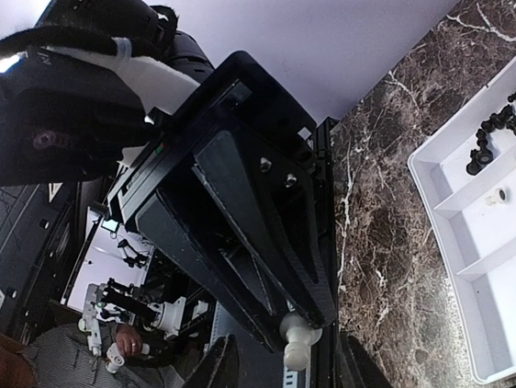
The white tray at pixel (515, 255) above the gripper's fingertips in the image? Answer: Yes.
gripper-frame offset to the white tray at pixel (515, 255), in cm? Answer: The gripper should go 20.9 centimetres right, 6.4 centimetres down and 12.1 centimetres forward.
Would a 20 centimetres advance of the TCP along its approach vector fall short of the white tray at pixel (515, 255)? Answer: No
